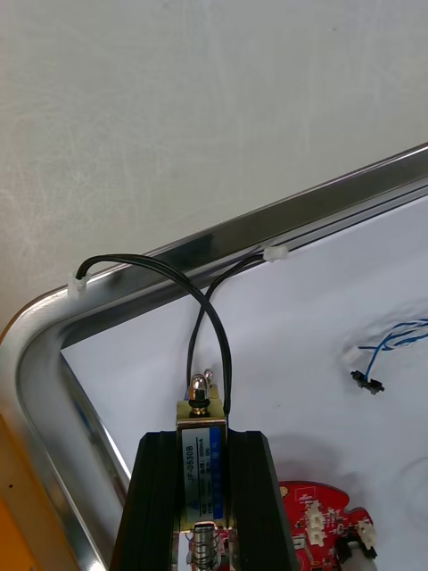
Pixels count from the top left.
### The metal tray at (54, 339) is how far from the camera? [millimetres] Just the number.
150

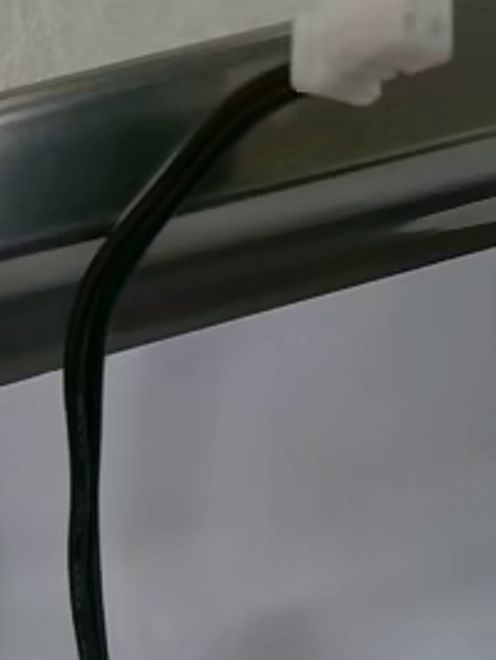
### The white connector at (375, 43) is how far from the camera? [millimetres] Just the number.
77

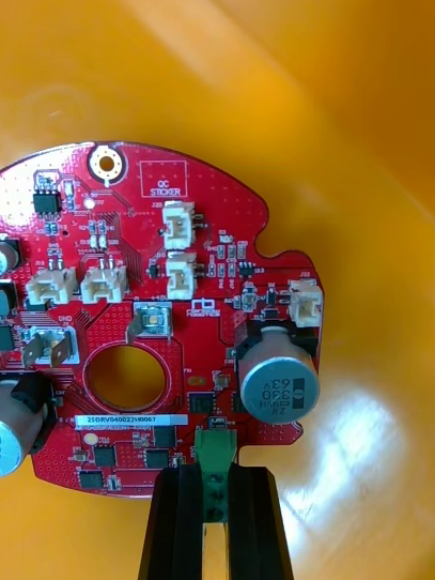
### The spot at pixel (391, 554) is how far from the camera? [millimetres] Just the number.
129

